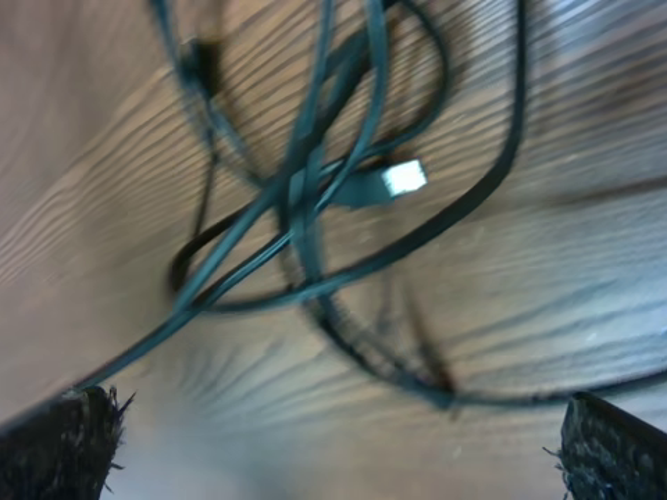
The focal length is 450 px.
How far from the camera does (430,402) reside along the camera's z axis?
9.11 inches

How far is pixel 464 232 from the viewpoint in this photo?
181 millimetres

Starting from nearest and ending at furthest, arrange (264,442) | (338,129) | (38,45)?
1. (338,129)
2. (38,45)
3. (264,442)

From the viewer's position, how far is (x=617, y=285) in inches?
6.16

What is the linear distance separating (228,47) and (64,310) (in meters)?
0.362

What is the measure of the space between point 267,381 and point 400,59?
223 mm

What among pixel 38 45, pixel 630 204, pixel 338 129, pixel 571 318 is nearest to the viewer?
pixel 630 204

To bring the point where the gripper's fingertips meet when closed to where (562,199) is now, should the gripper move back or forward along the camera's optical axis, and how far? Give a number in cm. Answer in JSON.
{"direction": "forward", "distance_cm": 6.0}

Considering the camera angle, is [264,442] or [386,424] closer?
[386,424]

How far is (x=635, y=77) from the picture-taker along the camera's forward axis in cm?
13.0

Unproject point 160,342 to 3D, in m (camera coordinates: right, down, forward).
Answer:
(-0.139, 0.074, 0.367)

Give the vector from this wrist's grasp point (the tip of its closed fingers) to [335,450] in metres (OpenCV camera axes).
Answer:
(-0.001, 0.097, 0.201)

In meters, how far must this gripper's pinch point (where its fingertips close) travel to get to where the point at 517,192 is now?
0.109

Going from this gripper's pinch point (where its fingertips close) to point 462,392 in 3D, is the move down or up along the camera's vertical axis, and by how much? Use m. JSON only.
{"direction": "down", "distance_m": 0.035}

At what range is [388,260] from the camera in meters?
0.208

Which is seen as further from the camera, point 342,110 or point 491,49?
point 342,110

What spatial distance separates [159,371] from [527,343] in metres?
0.316

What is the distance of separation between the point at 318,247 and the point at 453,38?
11.4cm

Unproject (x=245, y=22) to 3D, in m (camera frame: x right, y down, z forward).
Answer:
(-0.038, -0.099, 0.196)

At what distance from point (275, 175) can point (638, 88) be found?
149 millimetres

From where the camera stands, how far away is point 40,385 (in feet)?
2.023

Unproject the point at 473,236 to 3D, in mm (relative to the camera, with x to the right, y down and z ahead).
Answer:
(56, -5, 180)

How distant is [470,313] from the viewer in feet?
0.641

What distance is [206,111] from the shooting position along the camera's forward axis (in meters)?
0.231

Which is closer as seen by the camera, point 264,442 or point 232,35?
point 232,35

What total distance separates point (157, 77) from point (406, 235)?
0.158 m

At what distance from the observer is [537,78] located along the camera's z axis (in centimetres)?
14.4
